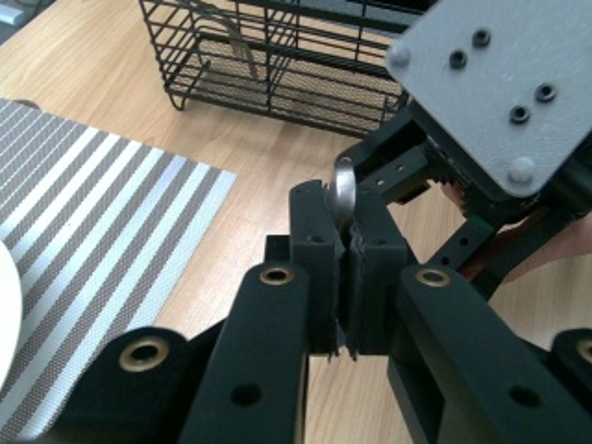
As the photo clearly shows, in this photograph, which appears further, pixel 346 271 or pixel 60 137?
pixel 60 137

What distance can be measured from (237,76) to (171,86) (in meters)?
0.064

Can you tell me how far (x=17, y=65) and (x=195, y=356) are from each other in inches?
18.66

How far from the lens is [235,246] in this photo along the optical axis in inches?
12.02

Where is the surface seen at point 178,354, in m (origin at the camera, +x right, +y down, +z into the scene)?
(-0.017, 0.020, 0.060)

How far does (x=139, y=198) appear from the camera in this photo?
32.7 cm

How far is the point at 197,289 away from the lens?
288 mm

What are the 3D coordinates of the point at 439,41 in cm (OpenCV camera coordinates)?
(4.2, -5.3, 11.7)

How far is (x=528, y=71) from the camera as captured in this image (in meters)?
0.108

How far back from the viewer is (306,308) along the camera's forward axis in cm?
6.8

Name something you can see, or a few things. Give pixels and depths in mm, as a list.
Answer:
- utensil (232, 37): 359 mm

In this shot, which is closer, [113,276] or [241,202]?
[113,276]

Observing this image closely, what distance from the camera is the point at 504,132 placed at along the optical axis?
0.378ft

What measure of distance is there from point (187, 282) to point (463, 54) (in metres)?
0.235

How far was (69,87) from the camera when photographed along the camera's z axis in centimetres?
39.4

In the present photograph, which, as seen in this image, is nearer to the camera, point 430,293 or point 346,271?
point 430,293

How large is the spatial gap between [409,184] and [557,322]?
186 millimetres

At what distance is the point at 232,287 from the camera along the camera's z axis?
28.8 cm
